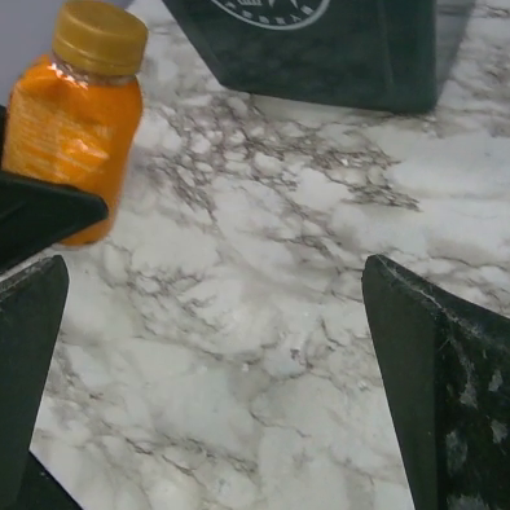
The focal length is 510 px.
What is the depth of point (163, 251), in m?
0.54
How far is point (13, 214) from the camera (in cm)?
22.8
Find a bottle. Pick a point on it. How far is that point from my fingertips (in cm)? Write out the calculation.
Where the fingertips would meet: at (211, 269), depth ≈ 14.9 cm
Bottle: at (74, 115), depth ≈ 22.4 cm
Ahead = object depth - fingertip depth = 22.4 - 14.9 = 7.5 cm
Right of the fingertips ≈ -6.4 cm
Down from the fingertips ≈ -5.8 cm
Straight-line distance = sqrt(ahead^2 + right^2 + down^2) = sqrt(7.5^2 + (-6.4)^2 + (-5.8)^2) = 11.4 cm
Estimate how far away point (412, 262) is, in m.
0.44
